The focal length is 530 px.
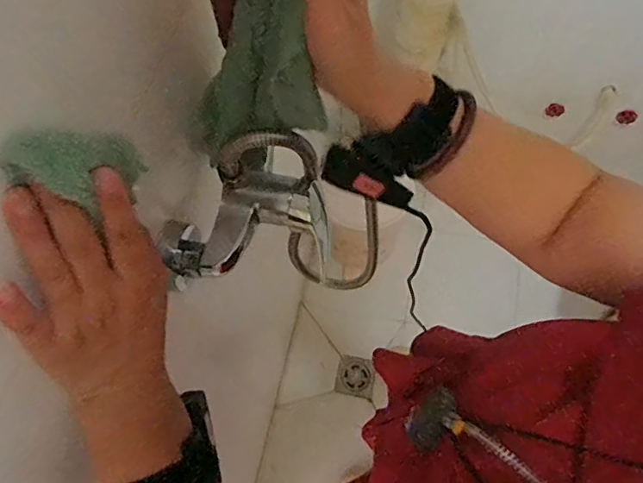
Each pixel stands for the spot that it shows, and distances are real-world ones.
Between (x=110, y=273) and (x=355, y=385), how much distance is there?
128.5 centimetres

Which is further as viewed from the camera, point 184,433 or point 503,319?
point 503,319

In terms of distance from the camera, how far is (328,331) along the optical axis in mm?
1563

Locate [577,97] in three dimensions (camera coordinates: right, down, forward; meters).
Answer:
(0.725, -0.408, 1.495)

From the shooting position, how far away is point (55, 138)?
24.5cm

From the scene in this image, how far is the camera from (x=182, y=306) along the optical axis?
4.707ft

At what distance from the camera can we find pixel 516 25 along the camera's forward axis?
4.642ft

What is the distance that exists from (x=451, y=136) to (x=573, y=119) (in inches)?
53.47

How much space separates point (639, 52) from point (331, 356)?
1147mm

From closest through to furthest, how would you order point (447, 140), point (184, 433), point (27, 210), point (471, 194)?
1. point (27, 210)
2. point (184, 433)
3. point (447, 140)
4. point (471, 194)

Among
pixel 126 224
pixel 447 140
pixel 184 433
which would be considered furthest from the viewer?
pixel 447 140

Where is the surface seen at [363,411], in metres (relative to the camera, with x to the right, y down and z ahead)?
(0.115, 0.469, 1.457)

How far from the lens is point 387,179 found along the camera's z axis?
40.2 centimetres

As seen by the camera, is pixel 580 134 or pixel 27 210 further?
pixel 580 134

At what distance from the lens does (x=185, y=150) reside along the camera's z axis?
47.1cm

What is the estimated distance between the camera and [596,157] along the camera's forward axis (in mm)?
1598

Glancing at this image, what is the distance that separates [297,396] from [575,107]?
3.794 ft

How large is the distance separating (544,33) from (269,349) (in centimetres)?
114.8

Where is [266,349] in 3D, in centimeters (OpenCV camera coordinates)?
(-15.9, 31.3, 153.3)

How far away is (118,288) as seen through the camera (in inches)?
11.57

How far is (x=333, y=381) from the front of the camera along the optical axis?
1560 millimetres

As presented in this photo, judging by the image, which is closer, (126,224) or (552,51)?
(126,224)

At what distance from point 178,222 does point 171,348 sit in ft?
3.42
